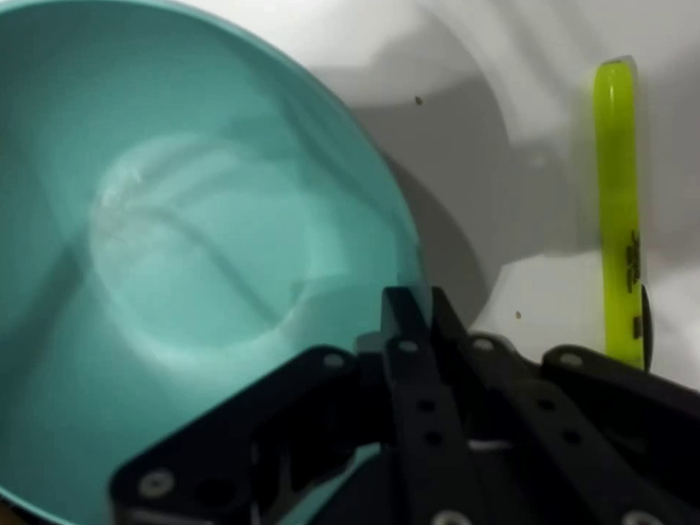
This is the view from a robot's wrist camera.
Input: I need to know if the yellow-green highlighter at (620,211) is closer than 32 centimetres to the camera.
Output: Yes
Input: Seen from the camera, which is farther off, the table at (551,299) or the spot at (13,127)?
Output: The table at (551,299) lies farther out.
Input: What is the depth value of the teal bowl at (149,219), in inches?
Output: Depth: 7.9 inches.
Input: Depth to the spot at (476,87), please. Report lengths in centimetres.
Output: I'd estimate 19.2 centimetres.
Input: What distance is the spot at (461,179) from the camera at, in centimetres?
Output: Maybe 20.4 centimetres.
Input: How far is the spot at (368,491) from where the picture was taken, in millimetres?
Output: Maybe 86 millimetres.
